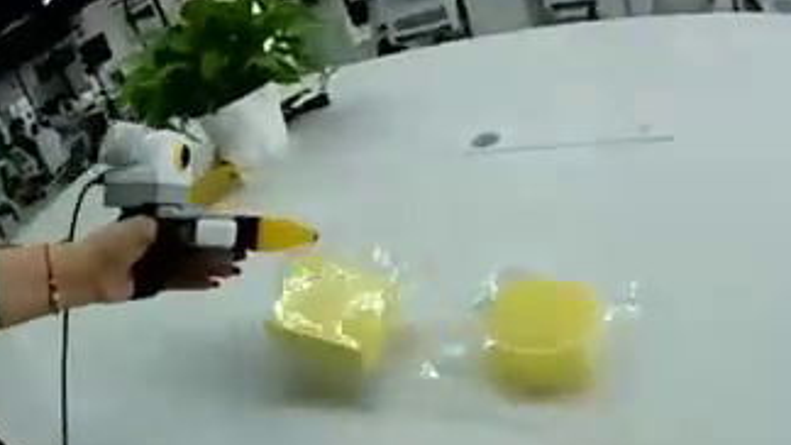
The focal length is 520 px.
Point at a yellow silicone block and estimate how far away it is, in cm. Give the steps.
Location: (540, 323)
Edge pixels: (543, 277), (543, 394)
Apparent size = 394 − 277 = 117 px
Actual size ≈ 8.3 cm
Distance = focal length × actual size / apparent size = 520 × 8.3 / 117 = 36.9 cm
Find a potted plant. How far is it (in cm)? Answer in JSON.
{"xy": [213, 72], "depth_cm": 68.1}
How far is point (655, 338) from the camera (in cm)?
34.5
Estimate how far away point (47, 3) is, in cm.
382.3
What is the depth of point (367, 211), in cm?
61.4
